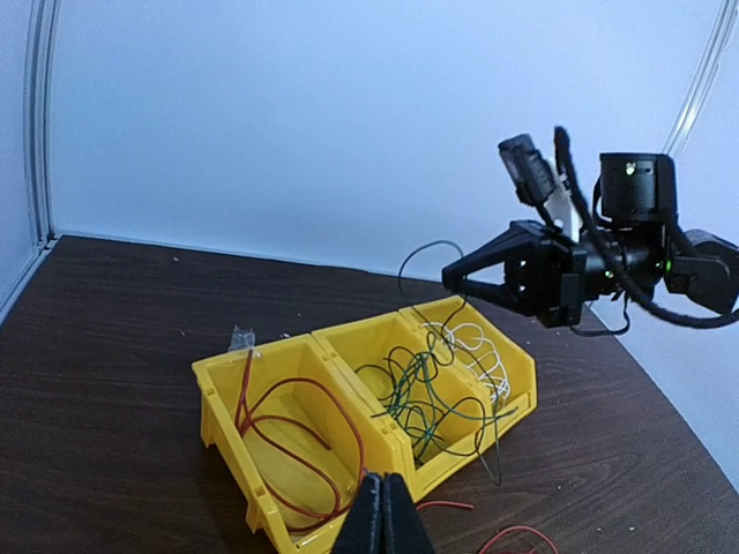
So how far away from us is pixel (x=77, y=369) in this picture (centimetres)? 31.0 centimetres.
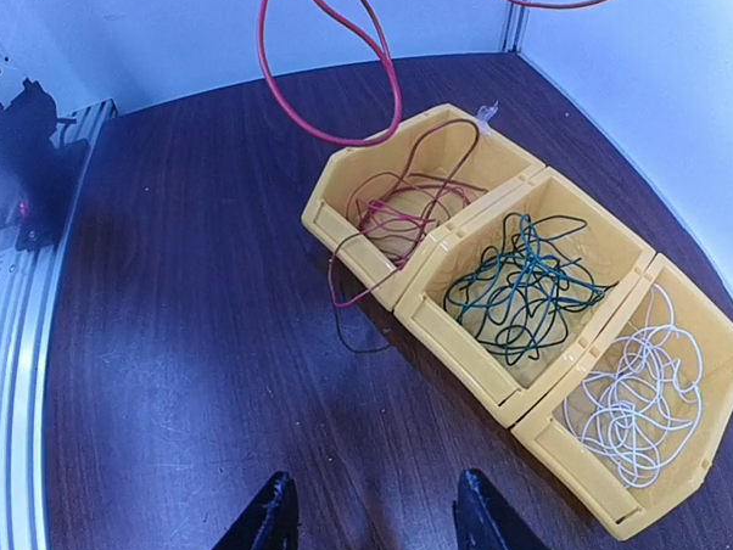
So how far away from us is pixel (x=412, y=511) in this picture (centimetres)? 24.6 centimetres.
